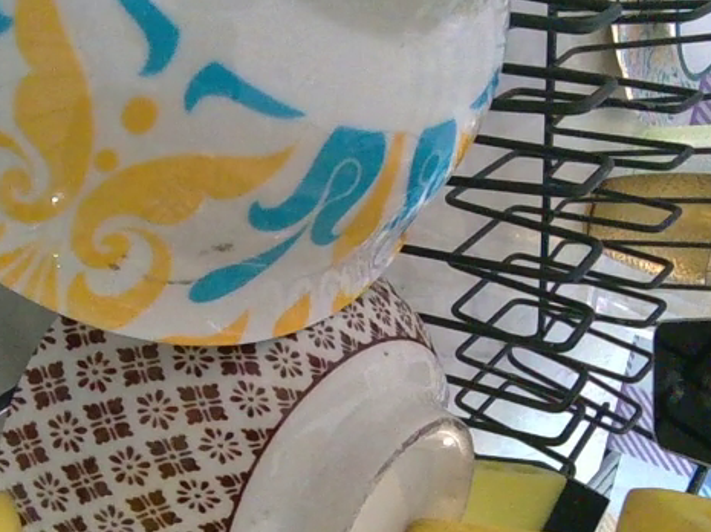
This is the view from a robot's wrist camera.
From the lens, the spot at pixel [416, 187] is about 3.5 in away.
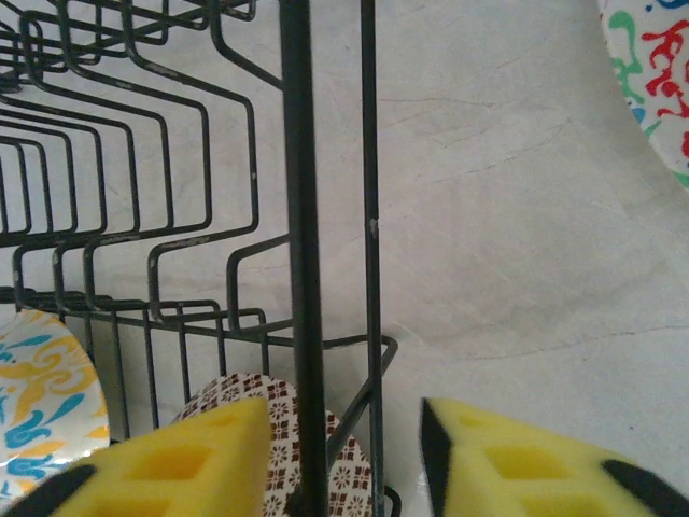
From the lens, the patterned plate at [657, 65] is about 4.8 in away.
